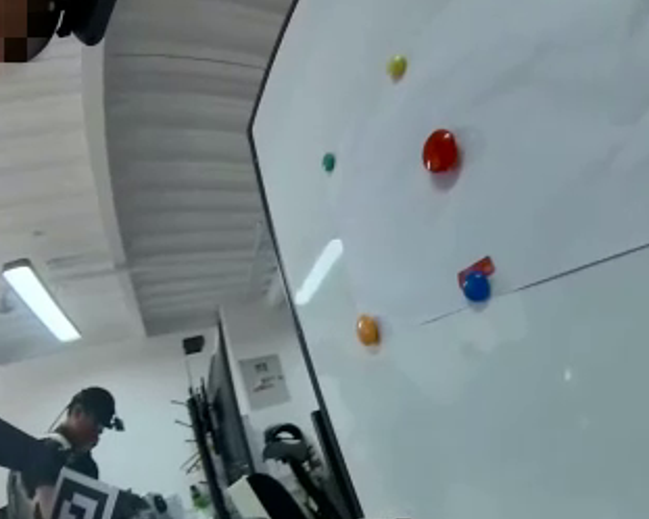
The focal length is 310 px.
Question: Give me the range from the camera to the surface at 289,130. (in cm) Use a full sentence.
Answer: The camera sees the surface at 289,130 at a depth of 50 centimetres.

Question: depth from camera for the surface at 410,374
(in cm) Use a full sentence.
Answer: The image puts the surface at 410,374 at a depth of 25 centimetres.

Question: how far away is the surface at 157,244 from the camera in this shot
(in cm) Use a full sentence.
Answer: As far as I can tell, the surface at 157,244 is 259 centimetres from the camera.

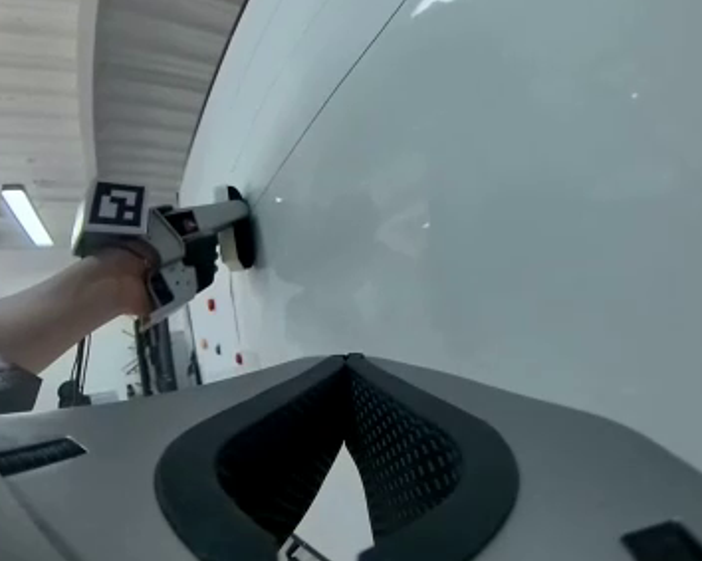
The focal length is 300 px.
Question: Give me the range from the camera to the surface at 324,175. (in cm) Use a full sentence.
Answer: The camera sees the surface at 324,175 at a depth of 26 centimetres.

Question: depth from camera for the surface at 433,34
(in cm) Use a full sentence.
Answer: The image puts the surface at 433,34 at a depth of 15 centimetres.

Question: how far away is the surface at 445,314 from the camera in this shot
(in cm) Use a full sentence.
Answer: As far as I can tell, the surface at 445,314 is 19 centimetres from the camera.

